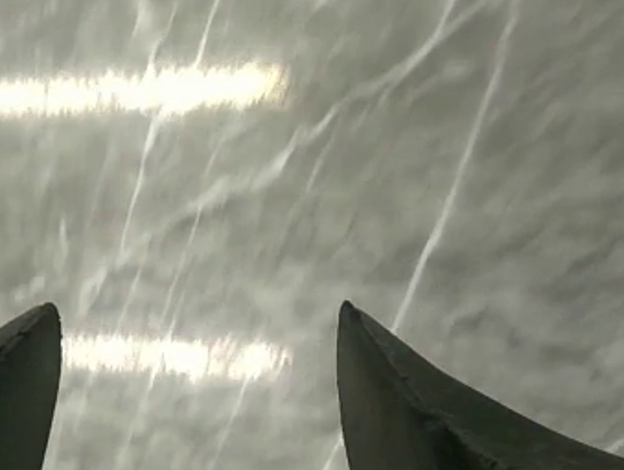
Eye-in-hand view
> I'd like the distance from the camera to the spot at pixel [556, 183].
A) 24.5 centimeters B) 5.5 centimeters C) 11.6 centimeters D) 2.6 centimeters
A)
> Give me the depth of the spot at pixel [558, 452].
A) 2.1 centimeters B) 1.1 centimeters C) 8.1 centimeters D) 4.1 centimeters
C)
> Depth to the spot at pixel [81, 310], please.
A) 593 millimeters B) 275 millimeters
B)
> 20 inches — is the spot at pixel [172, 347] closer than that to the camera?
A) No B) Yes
B)
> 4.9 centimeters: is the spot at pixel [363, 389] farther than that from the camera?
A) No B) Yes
B)
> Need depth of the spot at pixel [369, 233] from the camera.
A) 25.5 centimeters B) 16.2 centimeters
A)
